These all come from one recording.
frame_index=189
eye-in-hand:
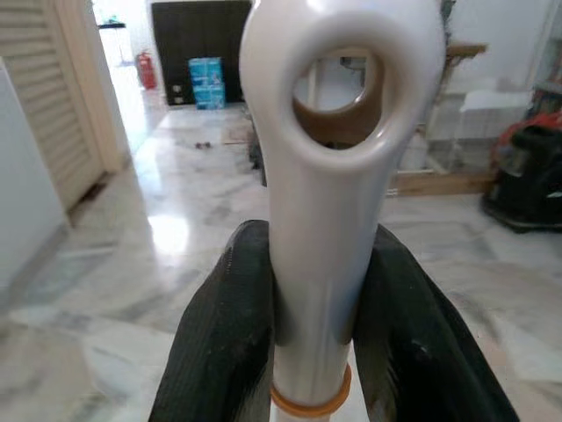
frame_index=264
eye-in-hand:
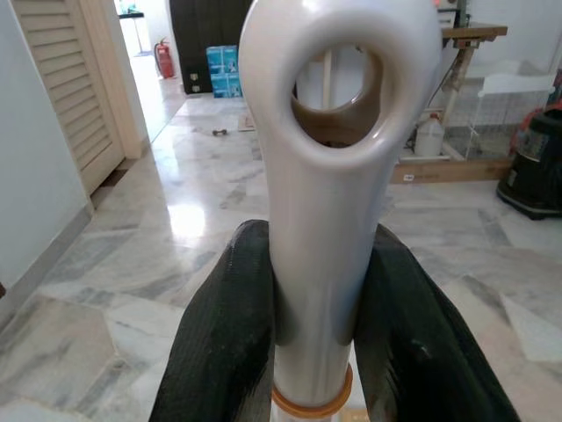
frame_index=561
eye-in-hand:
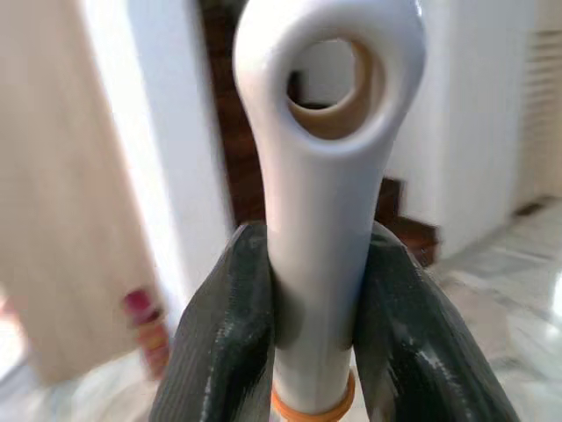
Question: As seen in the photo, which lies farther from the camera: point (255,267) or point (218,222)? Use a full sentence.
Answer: Of point (255,267) and point (218,222), the one sitting further away is point (218,222).

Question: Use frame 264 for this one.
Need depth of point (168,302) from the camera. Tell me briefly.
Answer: Point (168,302) is at a depth of 44.6 in.

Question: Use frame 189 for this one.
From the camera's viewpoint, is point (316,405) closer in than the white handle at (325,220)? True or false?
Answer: False.

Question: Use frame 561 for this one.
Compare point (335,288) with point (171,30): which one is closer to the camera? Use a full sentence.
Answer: Looking at point (335,288) and point (171,30), what sits nearer the lens is point (335,288).

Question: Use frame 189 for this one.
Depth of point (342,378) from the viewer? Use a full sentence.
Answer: The distance between the camera and point (342,378) comes out to 3.9 in.

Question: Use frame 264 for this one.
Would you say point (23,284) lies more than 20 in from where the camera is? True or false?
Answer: True.

